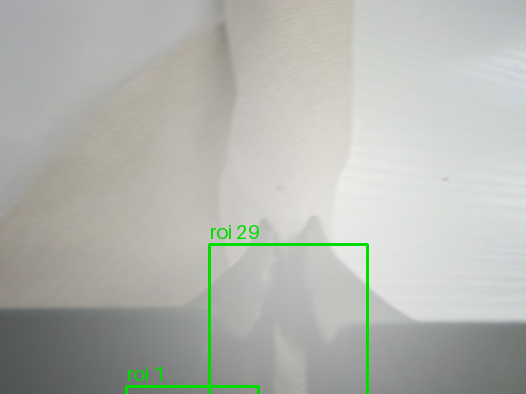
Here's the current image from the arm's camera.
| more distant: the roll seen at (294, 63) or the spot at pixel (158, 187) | The spot at pixel (158, 187) |
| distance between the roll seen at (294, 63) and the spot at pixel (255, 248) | 62mm |
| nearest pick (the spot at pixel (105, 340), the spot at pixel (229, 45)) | The spot at pixel (105, 340) |
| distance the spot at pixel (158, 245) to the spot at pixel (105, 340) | 133mm |
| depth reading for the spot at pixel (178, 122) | 169mm |
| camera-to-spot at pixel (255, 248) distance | 118mm |
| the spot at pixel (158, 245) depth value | 166mm |
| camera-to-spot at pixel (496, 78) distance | 208mm |
